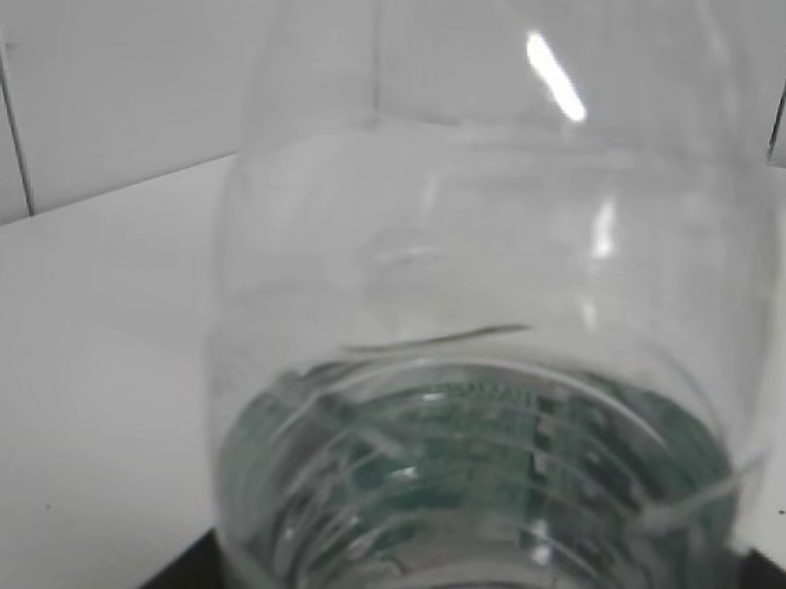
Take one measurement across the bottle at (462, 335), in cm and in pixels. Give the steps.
Physical span ≈ 25.6 cm
Opposite edges: (211, 335), (772, 335)
Span in the image = 772 − 211 = 561 px
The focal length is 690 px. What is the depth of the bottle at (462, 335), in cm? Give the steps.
Distance = focal length × physical span ÷ span in the image = 690 × 25.6 ÷ 561 = 31.5 cm
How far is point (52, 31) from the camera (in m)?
0.400
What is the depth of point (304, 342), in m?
0.293
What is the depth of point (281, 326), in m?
0.304
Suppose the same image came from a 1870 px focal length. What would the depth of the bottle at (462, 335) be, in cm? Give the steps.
Distance = focal length × physical span ÷ span in the image = 1870 × 25.6 ÷ 561 = 85.3 cm
